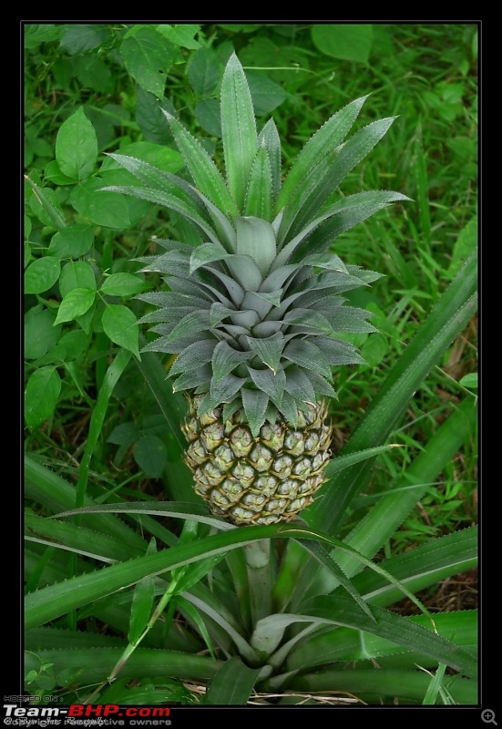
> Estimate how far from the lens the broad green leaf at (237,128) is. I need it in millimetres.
720 millimetres
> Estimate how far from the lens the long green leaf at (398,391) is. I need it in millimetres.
856 millimetres
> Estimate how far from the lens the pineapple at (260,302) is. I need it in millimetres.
738 millimetres
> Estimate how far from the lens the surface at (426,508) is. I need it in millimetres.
1092 millimetres
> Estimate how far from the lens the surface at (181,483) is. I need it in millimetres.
972 millimetres
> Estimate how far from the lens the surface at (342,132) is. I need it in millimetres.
719 millimetres
